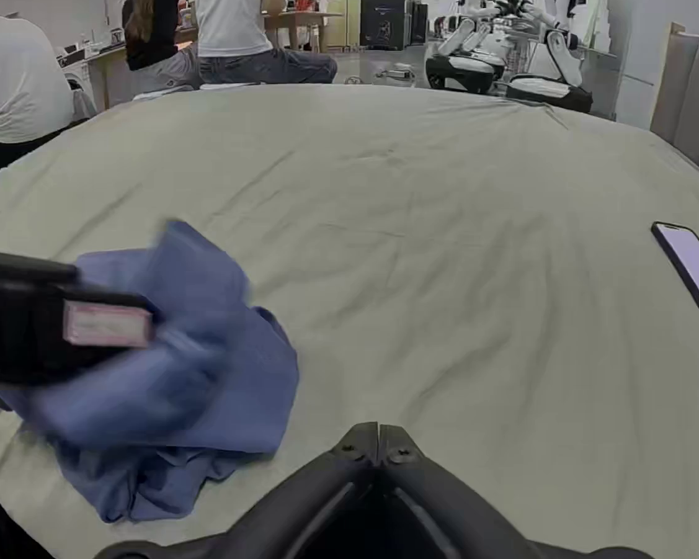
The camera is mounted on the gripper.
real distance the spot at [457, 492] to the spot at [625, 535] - 16.1 cm
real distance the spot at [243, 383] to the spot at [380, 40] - 776.4 cm
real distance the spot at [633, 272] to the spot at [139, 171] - 68.7 cm
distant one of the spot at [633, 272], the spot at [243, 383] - the spot at [633, 272]
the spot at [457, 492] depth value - 6.8 cm
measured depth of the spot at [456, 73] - 296.7 cm
